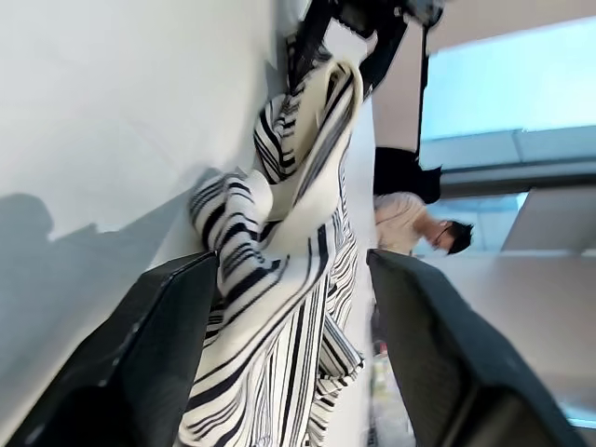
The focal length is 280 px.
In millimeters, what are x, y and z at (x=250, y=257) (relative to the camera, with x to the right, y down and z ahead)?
(-18, 7, 107)

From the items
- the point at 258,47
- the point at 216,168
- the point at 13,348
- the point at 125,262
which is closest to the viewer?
the point at 13,348

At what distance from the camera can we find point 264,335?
0.107 metres

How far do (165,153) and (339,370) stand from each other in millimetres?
199

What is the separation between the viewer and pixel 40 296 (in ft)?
0.245

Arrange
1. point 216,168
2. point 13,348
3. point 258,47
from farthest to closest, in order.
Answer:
point 258,47 > point 216,168 > point 13,348

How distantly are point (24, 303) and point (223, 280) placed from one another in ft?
0.180

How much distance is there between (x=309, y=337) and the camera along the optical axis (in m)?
0.188

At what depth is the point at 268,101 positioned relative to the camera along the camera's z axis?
0.201m

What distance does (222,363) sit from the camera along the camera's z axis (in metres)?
0.101

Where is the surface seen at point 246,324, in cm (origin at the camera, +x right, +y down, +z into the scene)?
(-1.8, 3.1, 10.4)

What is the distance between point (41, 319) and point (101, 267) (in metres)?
0.020

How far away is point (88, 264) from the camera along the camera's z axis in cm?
8.6

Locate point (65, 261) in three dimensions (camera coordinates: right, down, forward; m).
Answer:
(-0.066, 0.006, 0.081)

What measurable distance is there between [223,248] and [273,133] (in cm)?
11.1

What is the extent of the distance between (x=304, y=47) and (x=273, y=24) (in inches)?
1.44

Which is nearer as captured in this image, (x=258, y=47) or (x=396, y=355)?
(x=396, y=355)

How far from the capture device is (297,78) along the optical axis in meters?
0.211

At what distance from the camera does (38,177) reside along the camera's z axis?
7.5 centimetres

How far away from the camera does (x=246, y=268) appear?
10.6cm

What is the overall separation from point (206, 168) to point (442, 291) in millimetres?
110

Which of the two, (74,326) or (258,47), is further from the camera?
(258,47)

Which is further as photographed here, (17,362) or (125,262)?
(125,262)
